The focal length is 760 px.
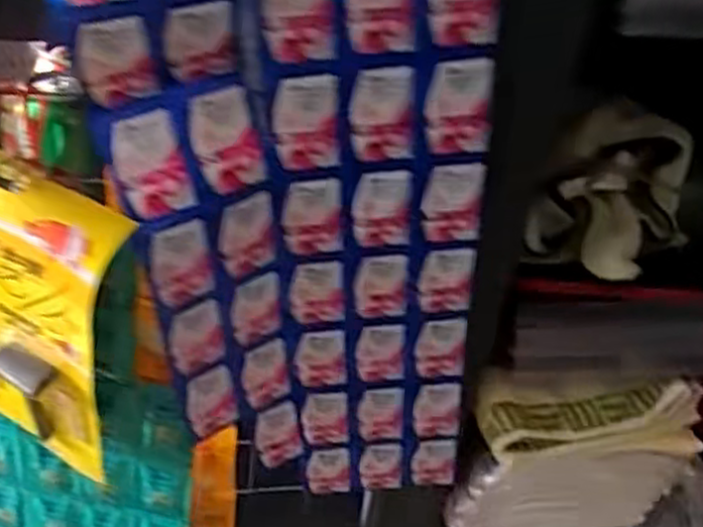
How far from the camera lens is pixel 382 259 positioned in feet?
1.780

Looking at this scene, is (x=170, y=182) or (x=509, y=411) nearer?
(x=170, y=182)

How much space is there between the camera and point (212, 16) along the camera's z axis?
405 mm

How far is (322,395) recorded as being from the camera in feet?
2.062

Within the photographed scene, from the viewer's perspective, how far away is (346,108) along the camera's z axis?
1.533 feet

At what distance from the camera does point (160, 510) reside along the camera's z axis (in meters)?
0.625

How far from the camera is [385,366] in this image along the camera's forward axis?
2.014 feet

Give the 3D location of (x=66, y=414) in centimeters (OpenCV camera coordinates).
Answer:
(-19.2, 10.2, 49.6)

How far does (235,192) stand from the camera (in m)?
0.469

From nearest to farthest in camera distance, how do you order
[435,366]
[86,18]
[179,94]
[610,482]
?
1. [86,18]
2. [179,94]
3. [435,366]
4. [610,482]

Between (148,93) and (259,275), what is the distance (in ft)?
0.488

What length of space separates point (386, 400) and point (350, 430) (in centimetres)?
4.4

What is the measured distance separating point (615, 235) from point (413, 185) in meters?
0.211

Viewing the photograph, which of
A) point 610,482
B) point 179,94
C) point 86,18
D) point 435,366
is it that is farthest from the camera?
point 610,482

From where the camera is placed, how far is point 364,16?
43.9cm

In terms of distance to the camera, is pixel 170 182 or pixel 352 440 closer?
pixel 170 182

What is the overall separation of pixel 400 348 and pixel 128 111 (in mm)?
282

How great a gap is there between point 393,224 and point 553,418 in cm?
25.7

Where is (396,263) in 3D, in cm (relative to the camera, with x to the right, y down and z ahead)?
(3.1, 0.0, 54.6)

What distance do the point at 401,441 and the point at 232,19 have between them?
1.303 ft

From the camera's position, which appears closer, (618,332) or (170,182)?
(170,182)

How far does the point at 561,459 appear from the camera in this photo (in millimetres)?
663

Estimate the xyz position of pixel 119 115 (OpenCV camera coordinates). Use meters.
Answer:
(-0.137, -0.088, 0.440)
